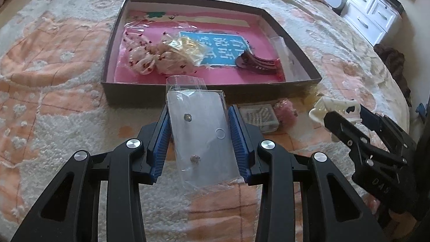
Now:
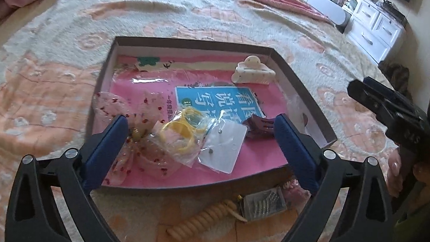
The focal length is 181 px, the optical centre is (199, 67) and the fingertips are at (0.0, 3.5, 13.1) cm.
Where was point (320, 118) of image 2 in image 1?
[305, 62]
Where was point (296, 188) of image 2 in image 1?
[285, 106]
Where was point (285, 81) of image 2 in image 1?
[274, 34]
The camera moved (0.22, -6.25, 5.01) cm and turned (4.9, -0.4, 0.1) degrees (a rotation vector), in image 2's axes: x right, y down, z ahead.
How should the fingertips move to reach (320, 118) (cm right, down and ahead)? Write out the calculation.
Same point in image 1: (305, 62)
Lens distortion: too large to triangulate
Estimated depth ≈ 22.0 cm
Right of the camera ≈ 18.3 cm
Down from the camera ≈ 7.8 cm
From the fingertips = (right, down, depth) - fingertips = (18.3, 7.8, 22.0) - (0.0, 3.5, 13.1) = (18.3, 4.3, 8.9) cm
Between the fingers? no
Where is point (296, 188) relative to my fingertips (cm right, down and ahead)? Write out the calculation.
Same point in image 1: (285, 106)
Lens distortion: too large to triangulate
Estimated depth ≈ 13.4 cm
Right of the camera ≈ 10.0 cm
Down from the camera ≈ 12.4 cm
From the fingertips = (right, down, depth) - fingertips = (10.0, 12.4, 13.4) - (0.0, 3.5, 13.1) = (10.0, 8.9, 0.3) cm
Between the fingers? no
